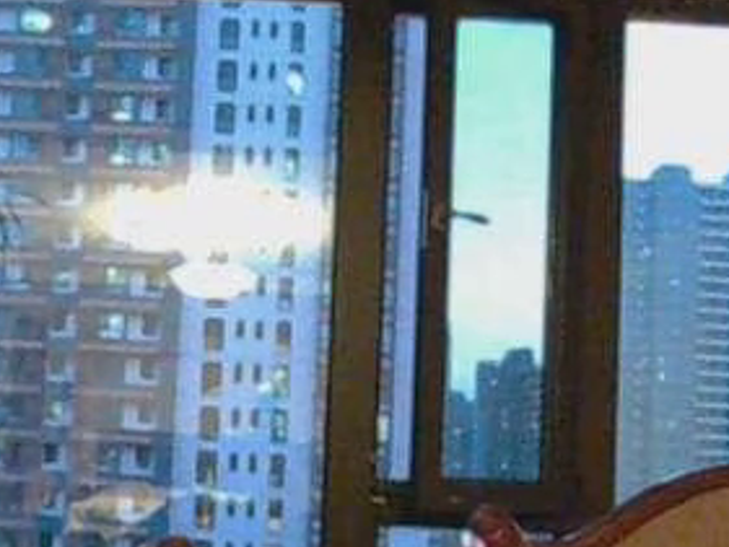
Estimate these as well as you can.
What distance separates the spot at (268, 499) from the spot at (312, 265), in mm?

~584 millimetres

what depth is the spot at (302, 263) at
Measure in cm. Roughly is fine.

Close to 255 centimetres.

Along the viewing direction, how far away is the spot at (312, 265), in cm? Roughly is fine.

I'd estimate 255 centimetres.

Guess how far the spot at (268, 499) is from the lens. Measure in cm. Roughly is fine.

Maybe 244 centimetres.

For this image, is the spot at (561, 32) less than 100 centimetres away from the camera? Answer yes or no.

No.

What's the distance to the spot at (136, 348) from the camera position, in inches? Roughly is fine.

It's about 96 inches away.

